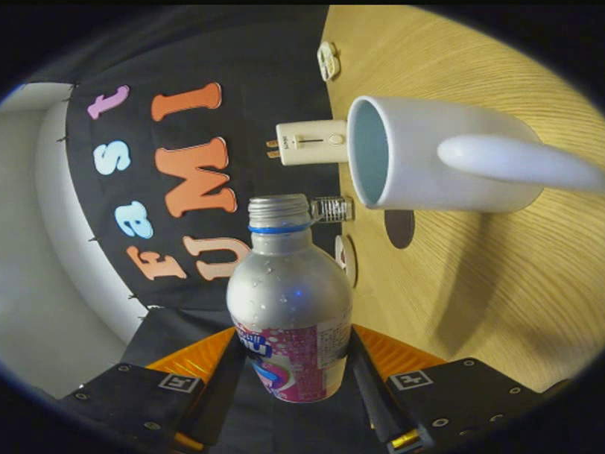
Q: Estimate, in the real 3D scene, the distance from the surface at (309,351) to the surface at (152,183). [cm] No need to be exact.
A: 111cm
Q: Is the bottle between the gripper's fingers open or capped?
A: The bottle is open, with no cap on its threaded neck.
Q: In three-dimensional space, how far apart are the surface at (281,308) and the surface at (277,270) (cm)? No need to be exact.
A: 2cm
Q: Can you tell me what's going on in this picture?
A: A gripper with black and orange fingers holds a silver bottle with a pink label near a pale mug on a wood-grain surface, with colourful letters spelling "Fast UMI" on a dark backdrop, all seen sideways.
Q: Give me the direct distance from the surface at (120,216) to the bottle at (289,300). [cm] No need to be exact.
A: 133cm
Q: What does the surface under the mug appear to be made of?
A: It appears to be made of light-coloured wood or a wood-grain laminate.
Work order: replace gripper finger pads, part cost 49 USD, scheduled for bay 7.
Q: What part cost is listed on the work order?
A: 49 USD
